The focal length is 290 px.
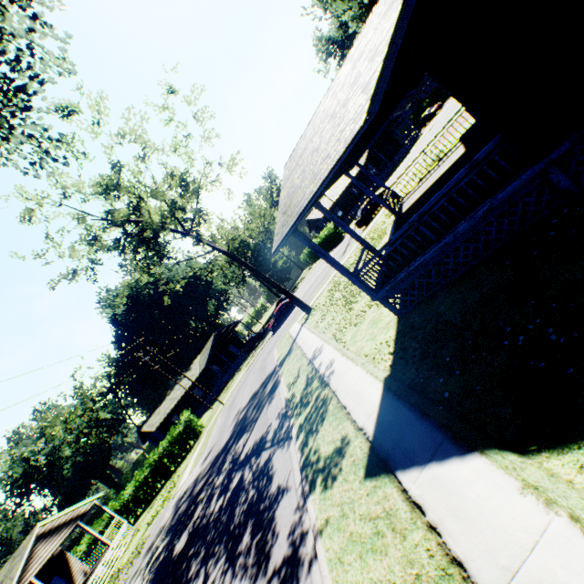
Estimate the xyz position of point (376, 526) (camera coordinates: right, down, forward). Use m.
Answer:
(1.37, 3.82, 4.75)

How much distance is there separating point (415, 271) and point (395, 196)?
10.1m

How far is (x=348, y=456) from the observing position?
664 cm

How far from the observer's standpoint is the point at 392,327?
937cm

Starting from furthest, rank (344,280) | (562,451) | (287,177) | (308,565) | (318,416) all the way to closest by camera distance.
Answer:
(344,280), (287,177), (318,416), (308,565), (562,451)

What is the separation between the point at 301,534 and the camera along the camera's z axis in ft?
21.1

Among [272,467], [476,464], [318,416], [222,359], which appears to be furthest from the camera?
[222,359]

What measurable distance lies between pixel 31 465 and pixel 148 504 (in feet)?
167

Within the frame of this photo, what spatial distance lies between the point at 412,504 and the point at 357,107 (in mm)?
8119

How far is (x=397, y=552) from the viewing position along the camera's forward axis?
4.16 m

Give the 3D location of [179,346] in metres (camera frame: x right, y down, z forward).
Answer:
(-22.94, 11.05, 59.44)

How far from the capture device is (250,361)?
3756 cm

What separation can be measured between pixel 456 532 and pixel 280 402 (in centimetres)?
1132

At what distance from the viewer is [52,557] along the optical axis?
84.5 ft

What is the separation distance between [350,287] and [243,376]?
21.1 metres

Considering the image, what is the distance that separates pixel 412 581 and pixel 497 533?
1312mm

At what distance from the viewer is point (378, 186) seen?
51.4 meters

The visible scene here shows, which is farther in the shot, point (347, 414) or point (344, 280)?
point (344, 280)

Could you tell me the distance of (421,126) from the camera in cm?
5075

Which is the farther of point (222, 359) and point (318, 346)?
point (222, 359)

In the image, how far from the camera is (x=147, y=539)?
19.5 metres

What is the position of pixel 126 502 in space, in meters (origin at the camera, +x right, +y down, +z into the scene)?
(-17.45, 22.16, 30.77)
